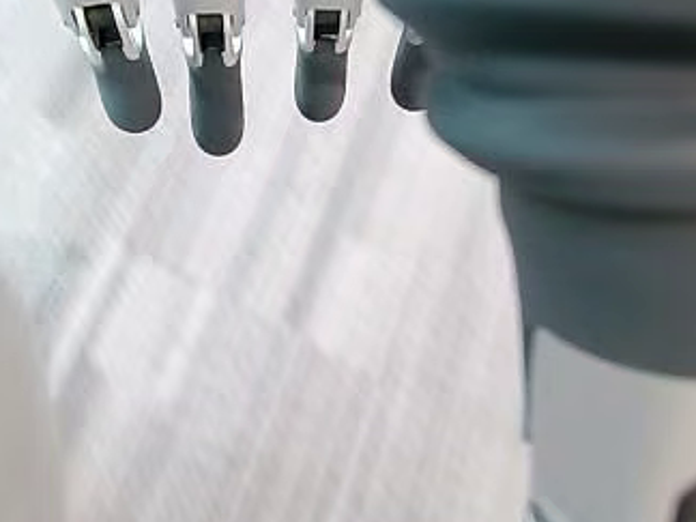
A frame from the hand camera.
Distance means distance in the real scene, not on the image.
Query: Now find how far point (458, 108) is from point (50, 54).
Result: roughly 59.6 centimeters
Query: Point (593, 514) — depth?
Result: Estimated at 6.8 centimeters.
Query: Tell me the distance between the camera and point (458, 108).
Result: The camera is 5.9 centimeters from point (458, 108).
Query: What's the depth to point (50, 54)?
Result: Depth: 55.3 centimeters.
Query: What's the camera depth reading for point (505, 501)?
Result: I'd say 80.8 centimeters.
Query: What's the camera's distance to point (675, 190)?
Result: Roughly 5.1 centimeters.
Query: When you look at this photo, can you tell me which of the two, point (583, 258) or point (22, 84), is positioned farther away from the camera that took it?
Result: Point (22, 84), by depth.
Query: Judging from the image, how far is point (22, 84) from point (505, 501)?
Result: Just about 69.7 centimeters.
